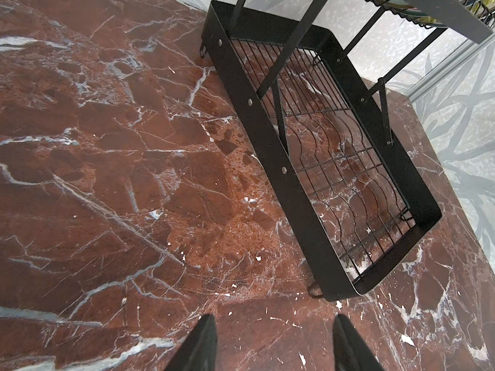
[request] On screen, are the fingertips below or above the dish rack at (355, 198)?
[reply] below
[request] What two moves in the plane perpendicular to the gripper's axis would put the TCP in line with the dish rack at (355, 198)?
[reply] right by 0.139 m; down by 0.123 m
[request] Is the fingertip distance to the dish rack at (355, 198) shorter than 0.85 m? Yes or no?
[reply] yes
